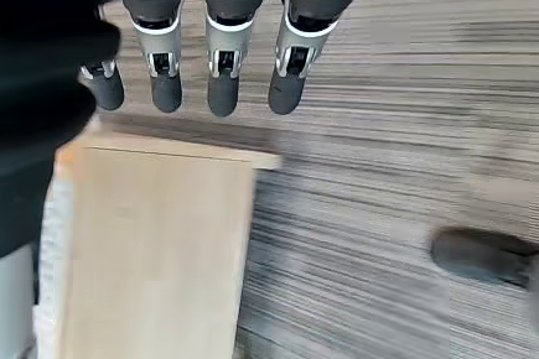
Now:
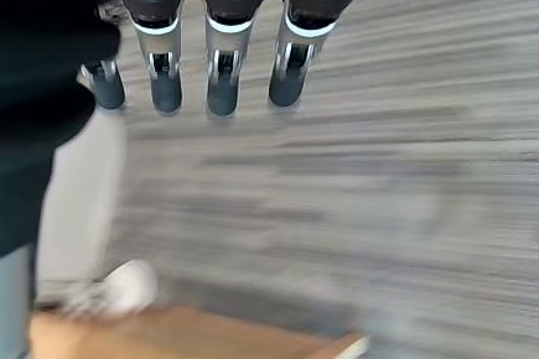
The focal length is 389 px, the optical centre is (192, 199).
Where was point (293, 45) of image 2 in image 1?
on the gripper
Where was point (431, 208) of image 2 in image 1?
hidden
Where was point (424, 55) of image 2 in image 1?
out of view
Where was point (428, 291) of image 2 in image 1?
[312, 97]
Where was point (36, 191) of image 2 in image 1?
on the gripper
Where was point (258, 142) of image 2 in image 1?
out of view
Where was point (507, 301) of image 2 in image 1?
[386, 98]
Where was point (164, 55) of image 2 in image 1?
on the gripper
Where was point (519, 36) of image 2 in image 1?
out of view
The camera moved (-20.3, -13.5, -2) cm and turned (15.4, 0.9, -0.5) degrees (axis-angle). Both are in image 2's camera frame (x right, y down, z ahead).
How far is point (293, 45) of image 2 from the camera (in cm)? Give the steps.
In image 1: it moves with the camera, so can't triangulate
Depth by eye ~ 13.2 cm
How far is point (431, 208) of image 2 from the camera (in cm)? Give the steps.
In image 1: hidden, so can't triangulate
Depth by eye ~ 63.0 cm
